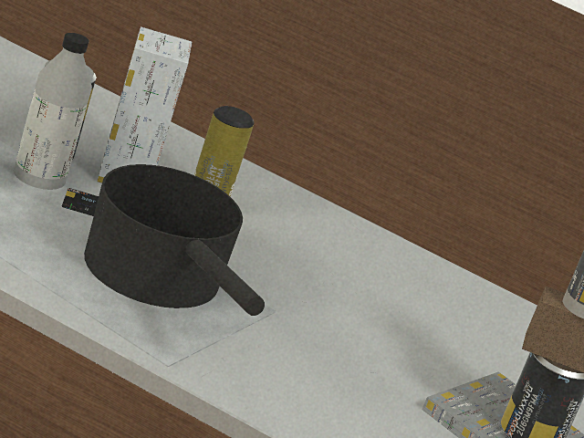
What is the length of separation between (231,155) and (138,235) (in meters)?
0.277

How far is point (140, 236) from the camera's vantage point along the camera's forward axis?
2117mm

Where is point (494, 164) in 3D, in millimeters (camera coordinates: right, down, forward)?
(557, -150, 5166)

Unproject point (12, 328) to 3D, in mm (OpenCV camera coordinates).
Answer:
(-553, 216, 3712)

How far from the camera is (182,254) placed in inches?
83.64

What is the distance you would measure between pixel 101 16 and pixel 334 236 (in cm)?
292.0

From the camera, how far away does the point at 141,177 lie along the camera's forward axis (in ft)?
7.384

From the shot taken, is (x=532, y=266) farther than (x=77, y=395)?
Yes

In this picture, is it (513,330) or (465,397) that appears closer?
(465,397)

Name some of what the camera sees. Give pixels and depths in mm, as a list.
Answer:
- pot [161,255]: 2123 mm
- can [224,147]: 2351 mm

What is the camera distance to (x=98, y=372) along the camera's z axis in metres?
3.664

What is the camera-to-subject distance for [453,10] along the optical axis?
620.3 centimetres

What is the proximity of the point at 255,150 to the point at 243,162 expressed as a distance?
2.222m

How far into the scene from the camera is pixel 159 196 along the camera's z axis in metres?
2.272

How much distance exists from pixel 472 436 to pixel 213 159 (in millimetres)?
513

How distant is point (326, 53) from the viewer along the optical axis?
217.33 inches

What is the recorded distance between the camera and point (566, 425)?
208.1 cm

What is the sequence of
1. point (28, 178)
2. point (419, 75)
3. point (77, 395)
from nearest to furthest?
point (28, 178)
point (77, 395)
point (419, 75)
